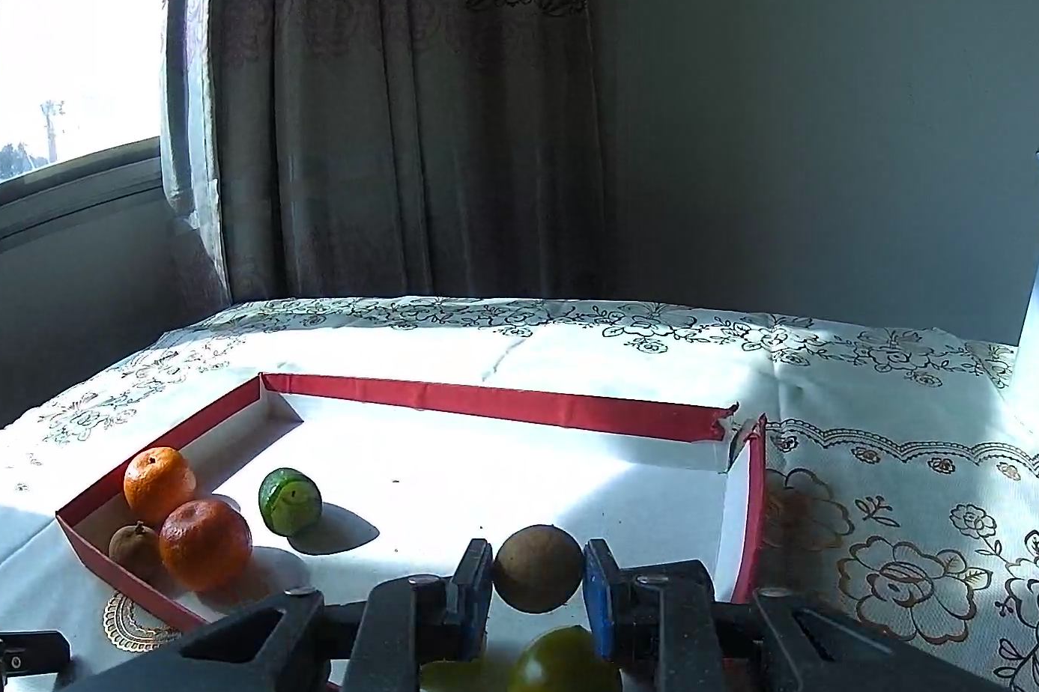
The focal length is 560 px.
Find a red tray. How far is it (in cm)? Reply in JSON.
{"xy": [497, 400], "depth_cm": 30.9}
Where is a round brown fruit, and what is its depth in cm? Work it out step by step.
Location: (538, 567)
Edge pixels: (538, 524), (538, 613)
Size in pixels = 613 − 524 = 89 px
Physical size ≈ 2.1 cm
Depth = focal length × physical size / size in pixels = 560 × 2.1 / 89 = 13.2 cm
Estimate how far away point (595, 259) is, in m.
1.284
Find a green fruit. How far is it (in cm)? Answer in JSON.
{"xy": [288, 501], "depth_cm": 24.0}
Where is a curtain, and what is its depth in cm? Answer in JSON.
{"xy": [407, 106], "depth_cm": 80.9}
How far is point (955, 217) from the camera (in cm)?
75.5
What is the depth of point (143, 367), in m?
0.508
